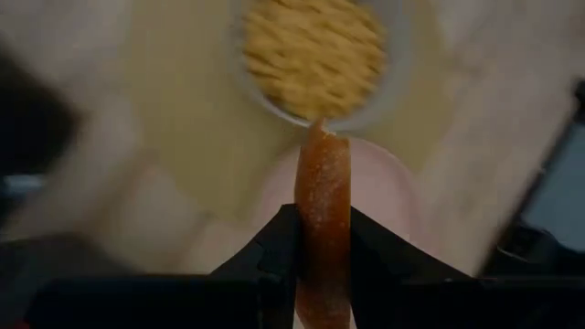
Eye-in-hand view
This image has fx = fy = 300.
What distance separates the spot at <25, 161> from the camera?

26.8 centimetres

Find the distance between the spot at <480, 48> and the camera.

38.4 centimetres

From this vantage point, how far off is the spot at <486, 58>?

38.7 centimetres

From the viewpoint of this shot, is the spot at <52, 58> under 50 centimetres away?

yes

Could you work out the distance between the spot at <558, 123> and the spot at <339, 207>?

49.8 centimetres

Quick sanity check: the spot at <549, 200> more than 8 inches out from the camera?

yes

